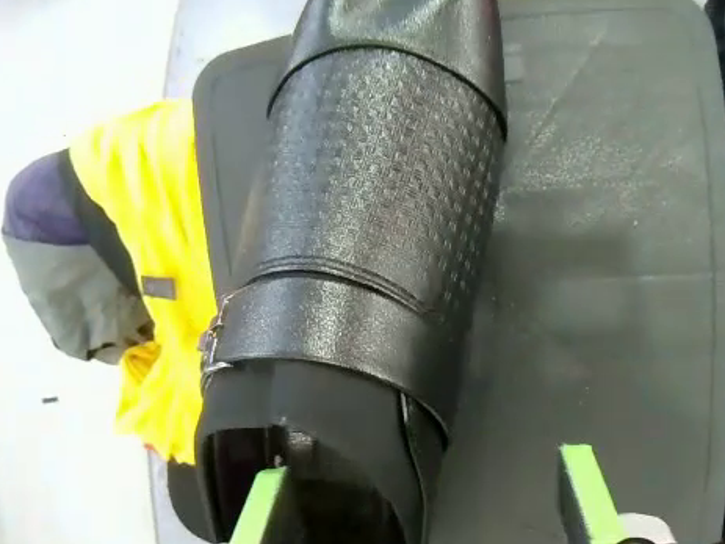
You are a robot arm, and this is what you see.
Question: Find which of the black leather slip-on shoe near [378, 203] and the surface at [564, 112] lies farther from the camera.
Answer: The surface at [564, 112] is deeper.

